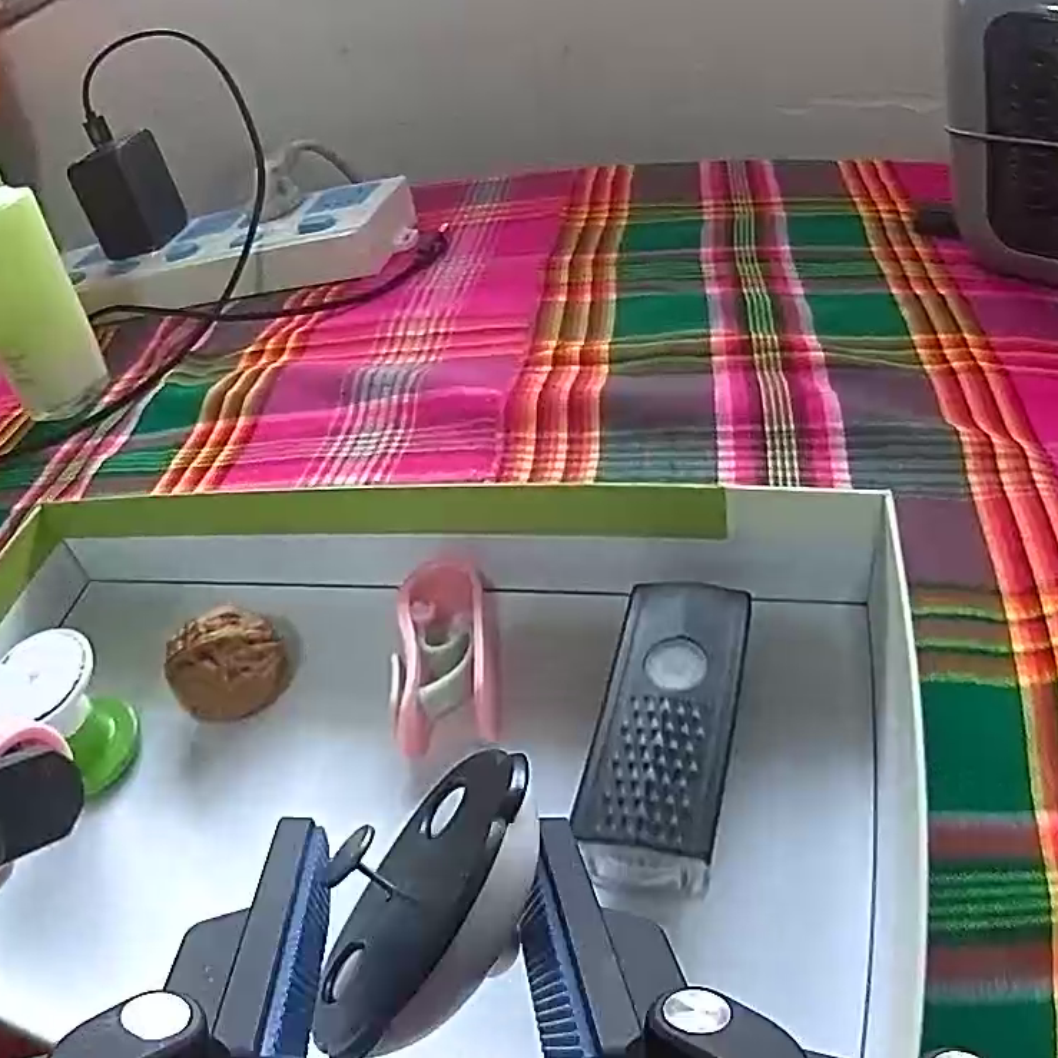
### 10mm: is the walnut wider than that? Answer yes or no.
Yes.

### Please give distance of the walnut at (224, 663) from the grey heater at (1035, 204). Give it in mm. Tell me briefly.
Approximately 328mm.

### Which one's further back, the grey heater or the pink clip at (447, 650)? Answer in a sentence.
That's the grey heater.

